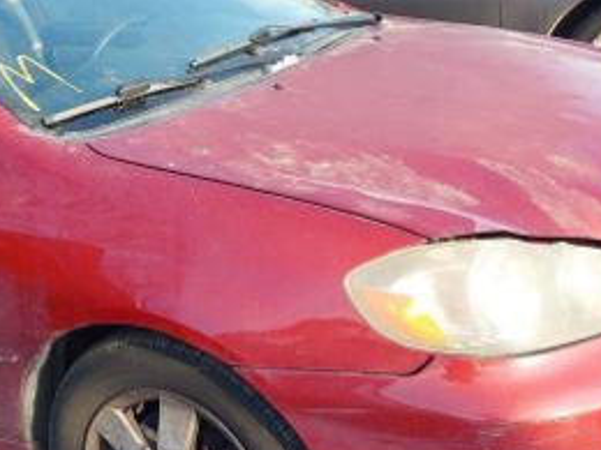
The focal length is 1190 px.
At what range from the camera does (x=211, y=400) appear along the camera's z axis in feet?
8.13

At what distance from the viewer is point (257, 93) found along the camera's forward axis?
9.69 ft

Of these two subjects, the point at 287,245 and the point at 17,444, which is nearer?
the point at 287,245

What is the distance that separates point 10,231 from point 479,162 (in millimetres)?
1033

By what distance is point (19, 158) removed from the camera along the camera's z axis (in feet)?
8.68

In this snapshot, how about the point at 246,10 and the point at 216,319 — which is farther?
the point at 246,10

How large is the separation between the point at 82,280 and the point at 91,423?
374mm

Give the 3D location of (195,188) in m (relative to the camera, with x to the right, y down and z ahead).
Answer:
(-0.22, -0.08, 2.48)

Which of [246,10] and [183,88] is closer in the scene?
[183,88]

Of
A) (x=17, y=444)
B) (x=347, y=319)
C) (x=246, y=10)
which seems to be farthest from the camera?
(x=246, y=10)

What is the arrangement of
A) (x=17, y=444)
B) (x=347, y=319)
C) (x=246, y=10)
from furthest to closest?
(x=246, y=10) → (x=17, y=444) → (x=347, y=319)

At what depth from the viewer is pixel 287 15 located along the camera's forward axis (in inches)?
143

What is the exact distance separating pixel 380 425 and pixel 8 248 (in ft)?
3.03

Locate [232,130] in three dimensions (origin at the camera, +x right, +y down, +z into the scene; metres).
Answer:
(-0.16, -0.21, 2.70)

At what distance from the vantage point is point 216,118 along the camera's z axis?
2.77m

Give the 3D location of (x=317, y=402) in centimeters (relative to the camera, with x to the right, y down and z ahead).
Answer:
(3, 35, 236)

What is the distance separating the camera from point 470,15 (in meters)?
5.82

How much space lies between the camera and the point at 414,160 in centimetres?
257

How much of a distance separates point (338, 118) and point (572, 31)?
3184 millimetres

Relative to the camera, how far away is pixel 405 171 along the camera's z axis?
2.53 m

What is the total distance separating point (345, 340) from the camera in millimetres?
2324

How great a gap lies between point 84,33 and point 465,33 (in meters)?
1.16

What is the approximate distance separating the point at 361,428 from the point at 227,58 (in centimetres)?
124
